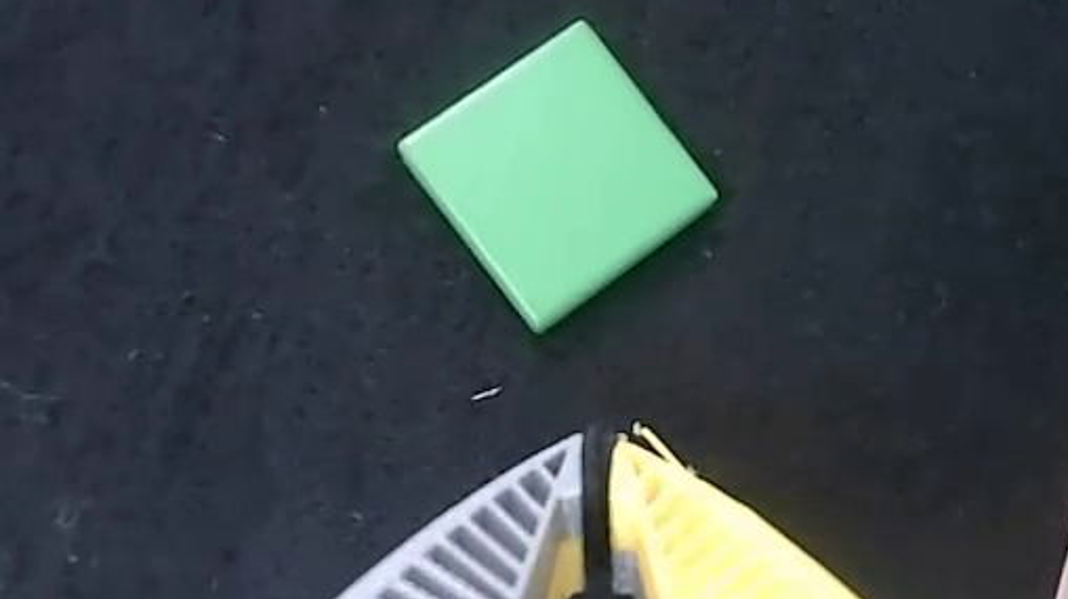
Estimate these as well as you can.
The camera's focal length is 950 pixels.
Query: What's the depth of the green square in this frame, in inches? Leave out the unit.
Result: 6
